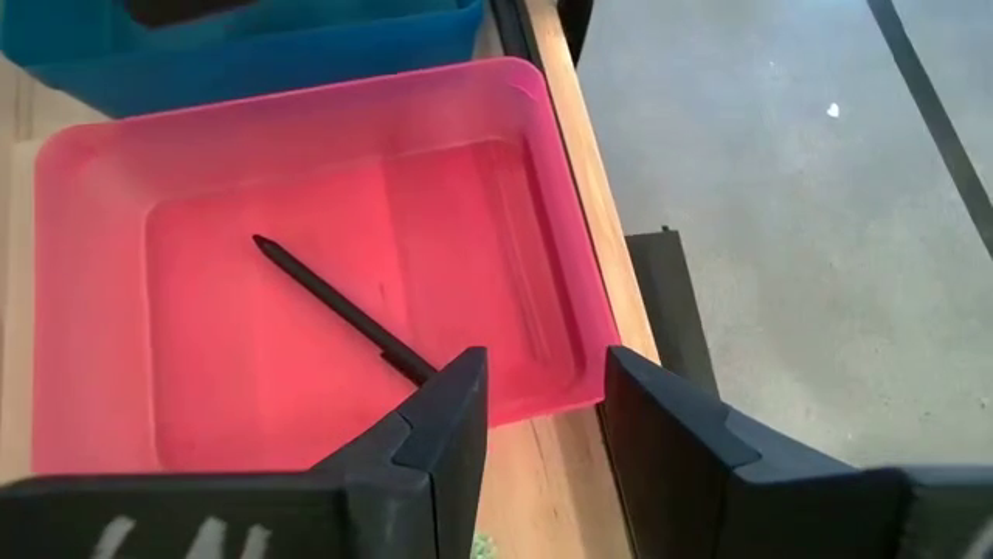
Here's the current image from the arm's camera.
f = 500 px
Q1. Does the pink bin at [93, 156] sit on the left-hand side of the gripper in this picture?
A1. yes

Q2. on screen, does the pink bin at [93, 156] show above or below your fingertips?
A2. above

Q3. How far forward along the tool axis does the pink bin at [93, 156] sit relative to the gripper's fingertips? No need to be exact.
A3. 7 in

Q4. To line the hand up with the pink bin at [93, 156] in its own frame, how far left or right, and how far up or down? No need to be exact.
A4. 9 in left, 1 in up

